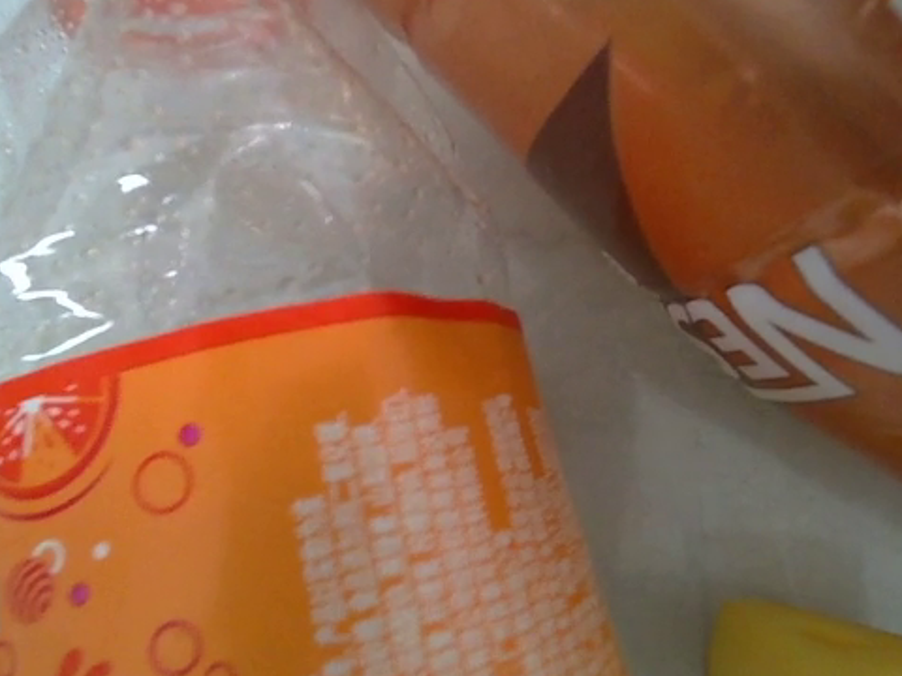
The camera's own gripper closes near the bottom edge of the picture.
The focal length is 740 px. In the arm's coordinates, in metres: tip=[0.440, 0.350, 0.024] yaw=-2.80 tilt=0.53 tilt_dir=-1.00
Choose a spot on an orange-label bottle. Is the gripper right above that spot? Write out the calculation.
Orange-label bottle: pixel (264, 554)
Where the gripper would land: (410, 626)
Error right in the picture ≈ -0.002 m
Error up in the picture ≈ 0.020 m
Picture right, in the arm's axes = (cos(yaw), sin(yaw)) = (cos(-2.80), sin(-2.80)) = (-0.942, -0.335)
Picture up, in the arm's axes = (-sin(yaw), cos(yaw)) = (0.335, -0.942)
Move = error right × picture right + error up × picture up = -0.002 × (-0.942, -0.335) + 0.020 × (0.335, -0.942) = (0.009, -0.018) m
New position = tip + move = (0.440, 0.350) + (0.009, -0.018) = (0.449, 0.332) m
Length of the move = √(0.009² + (-0.018)²) = 0.02012 m
Lined up (within 0.02 m)? 0.02012 ≥ 0.02, so no
